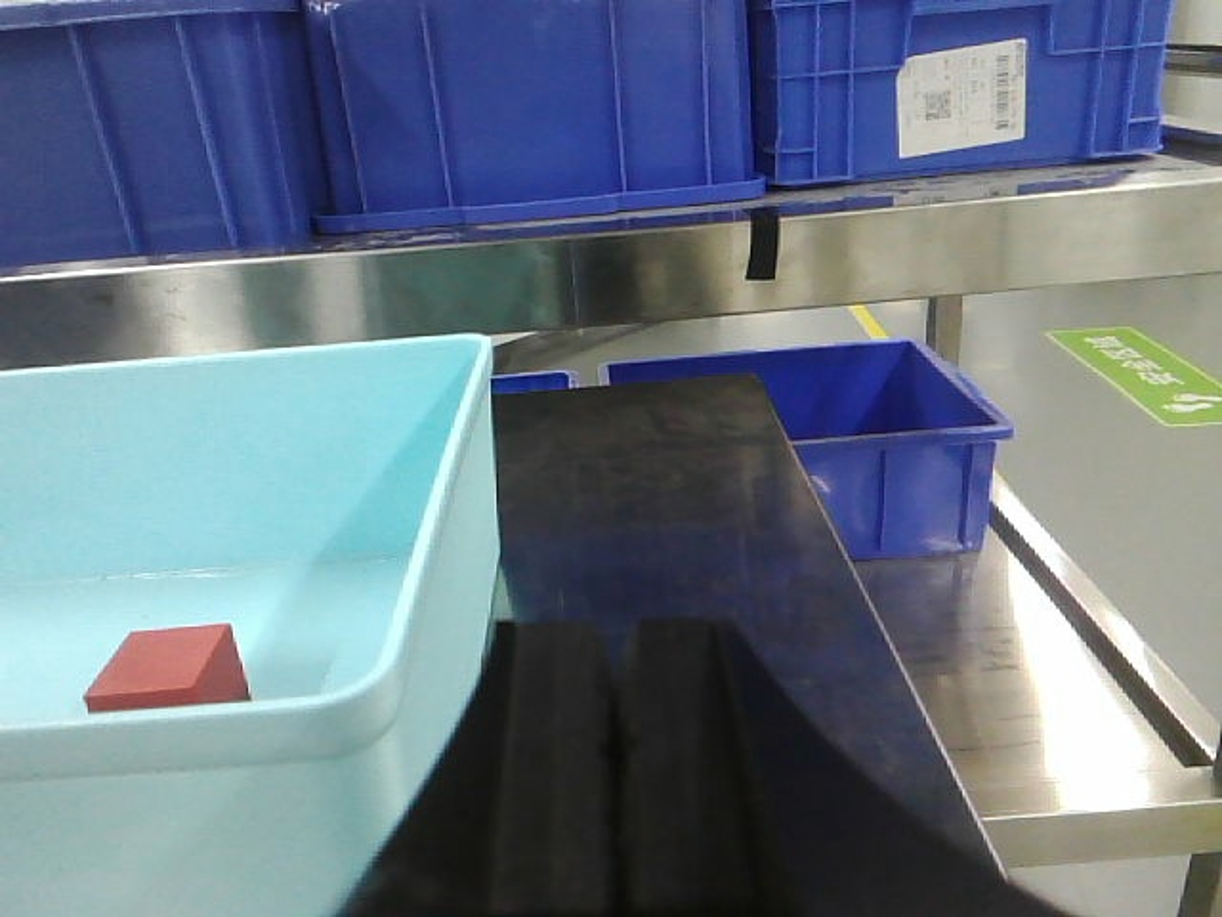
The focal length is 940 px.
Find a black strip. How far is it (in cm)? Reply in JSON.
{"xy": [762, 247], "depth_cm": 56.8}
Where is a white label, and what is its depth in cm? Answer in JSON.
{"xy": [965, 98], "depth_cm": 73.3}
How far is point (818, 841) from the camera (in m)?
0.073
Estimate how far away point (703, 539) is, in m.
0.431
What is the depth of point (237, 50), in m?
0.606
